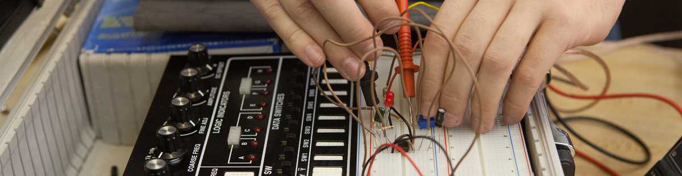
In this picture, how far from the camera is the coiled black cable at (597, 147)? About 55.0cm from the camera.
